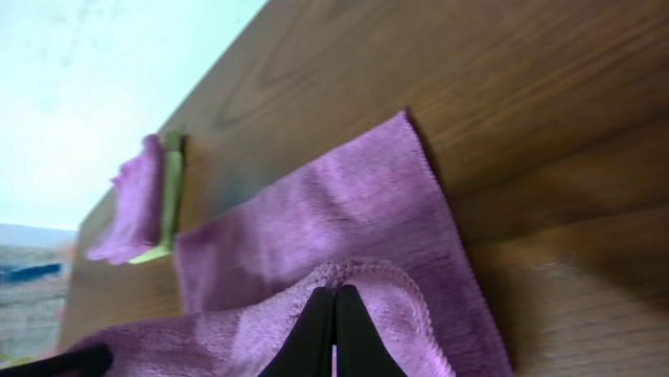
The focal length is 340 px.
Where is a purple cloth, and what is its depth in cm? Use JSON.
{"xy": [131, 237], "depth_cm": 40.5}
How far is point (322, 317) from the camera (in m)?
0.077
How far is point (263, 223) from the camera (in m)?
0.283
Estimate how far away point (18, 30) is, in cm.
43.1
